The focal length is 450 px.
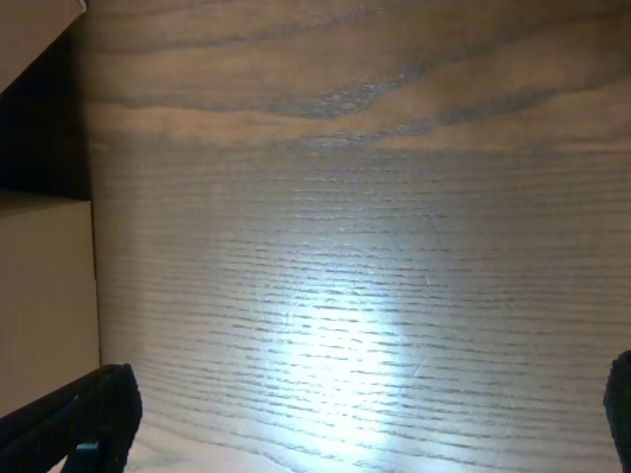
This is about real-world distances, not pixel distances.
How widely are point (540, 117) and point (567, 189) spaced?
0.03 metres

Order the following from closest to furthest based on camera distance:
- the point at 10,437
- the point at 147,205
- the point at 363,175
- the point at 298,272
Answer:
1. the point at 10,437
2. the point at 363,175
3. the point at 298,272
4. the point at 147,205

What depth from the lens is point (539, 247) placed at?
0.18m

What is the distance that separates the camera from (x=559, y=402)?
190mm

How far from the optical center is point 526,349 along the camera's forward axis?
191mm

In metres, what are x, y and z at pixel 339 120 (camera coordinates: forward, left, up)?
(0.199, -0.011, 0.051)

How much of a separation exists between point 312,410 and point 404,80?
6.64 inches

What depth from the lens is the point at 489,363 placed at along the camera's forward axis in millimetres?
198

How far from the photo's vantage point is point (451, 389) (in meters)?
0.21

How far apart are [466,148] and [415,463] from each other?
156 mm

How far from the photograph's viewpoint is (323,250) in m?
0.21

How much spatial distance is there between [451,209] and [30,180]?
0.770ft

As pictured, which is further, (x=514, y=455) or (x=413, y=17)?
(x=514, y=455)

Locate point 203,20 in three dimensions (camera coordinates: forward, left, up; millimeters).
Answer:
(211, 51, 99)

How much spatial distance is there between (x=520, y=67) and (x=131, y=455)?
0.18m

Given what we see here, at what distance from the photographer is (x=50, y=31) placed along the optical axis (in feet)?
0.71

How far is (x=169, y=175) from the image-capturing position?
236mm

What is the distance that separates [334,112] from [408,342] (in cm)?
11.1

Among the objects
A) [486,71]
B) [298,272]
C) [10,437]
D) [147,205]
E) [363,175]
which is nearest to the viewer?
[10,437]

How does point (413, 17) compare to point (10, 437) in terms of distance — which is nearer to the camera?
point (10, 437)

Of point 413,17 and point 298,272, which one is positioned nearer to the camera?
point 413,17

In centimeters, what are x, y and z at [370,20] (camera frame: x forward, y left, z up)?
(18.5, -2.3, 9.0)

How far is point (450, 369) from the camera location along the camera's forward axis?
20.5 cm
